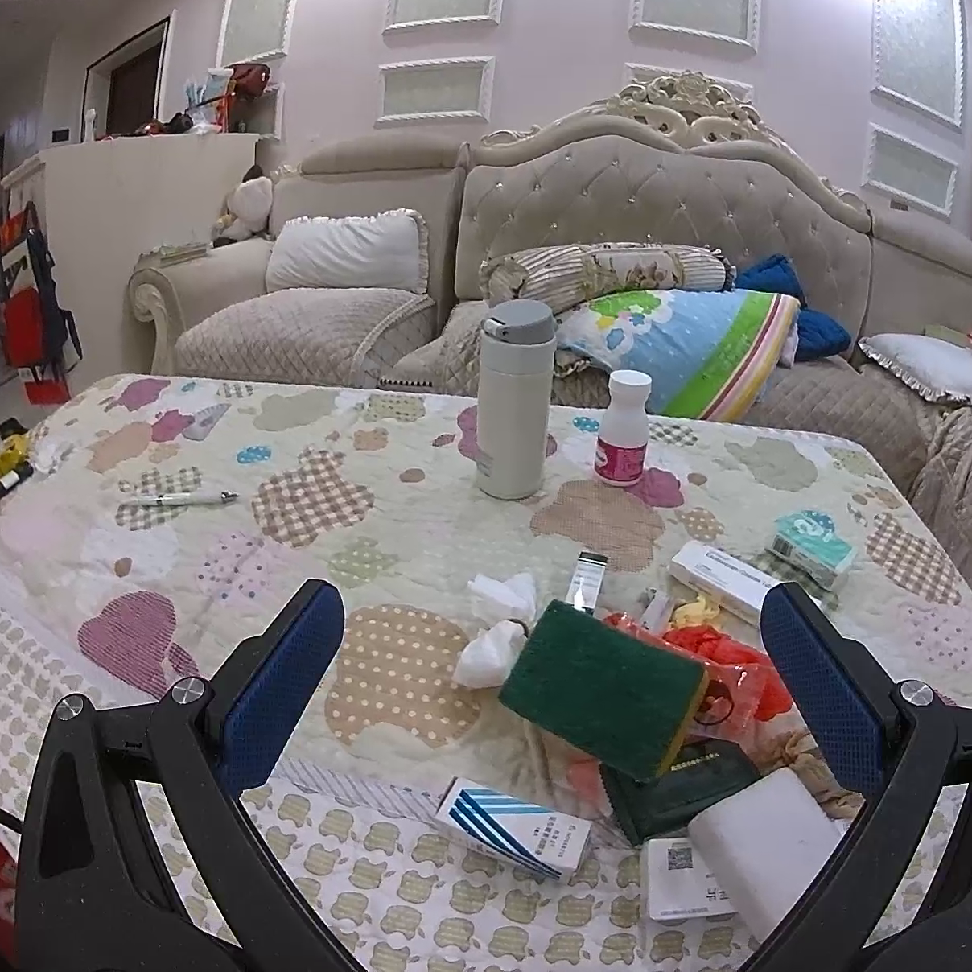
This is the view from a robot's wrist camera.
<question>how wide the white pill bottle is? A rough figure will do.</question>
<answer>47 mm</answer>
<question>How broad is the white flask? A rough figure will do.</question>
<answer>61 mm</answer>
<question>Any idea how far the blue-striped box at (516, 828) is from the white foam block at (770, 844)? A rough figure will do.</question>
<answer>116 mm</answer>
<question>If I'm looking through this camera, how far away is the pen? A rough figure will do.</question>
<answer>378 mm</answer>
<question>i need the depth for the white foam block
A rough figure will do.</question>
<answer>153 mm</answer>
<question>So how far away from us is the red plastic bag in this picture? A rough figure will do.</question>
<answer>253 mm</answer>
